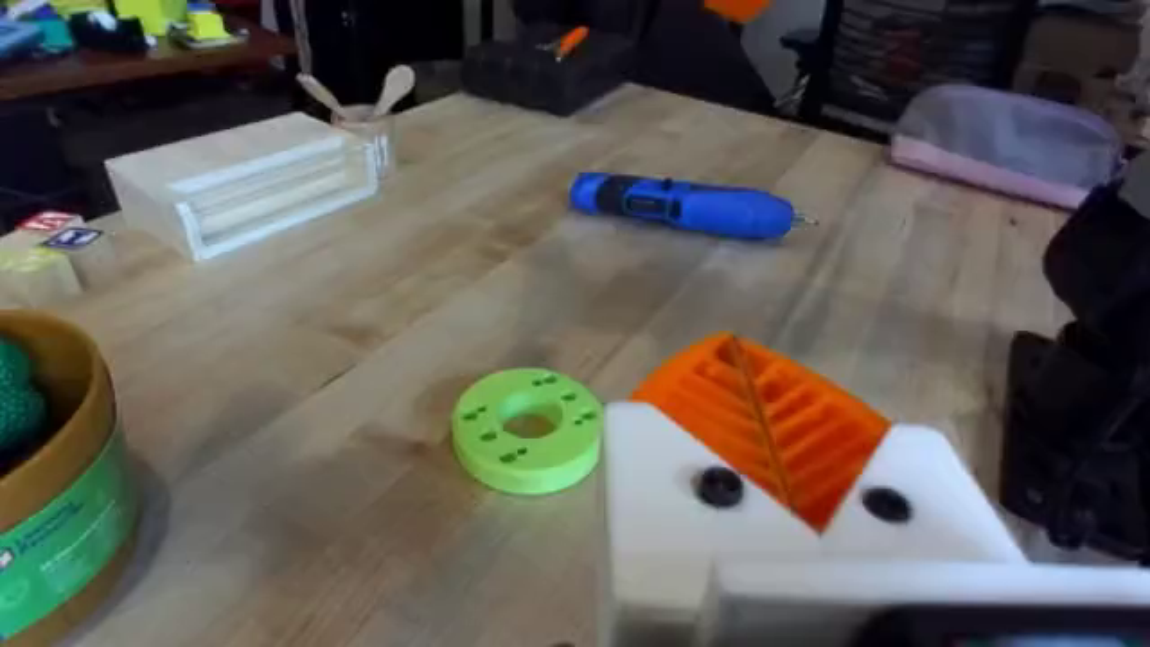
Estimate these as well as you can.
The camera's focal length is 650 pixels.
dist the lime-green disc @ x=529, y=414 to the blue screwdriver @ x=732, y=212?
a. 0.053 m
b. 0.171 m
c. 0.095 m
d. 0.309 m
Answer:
d
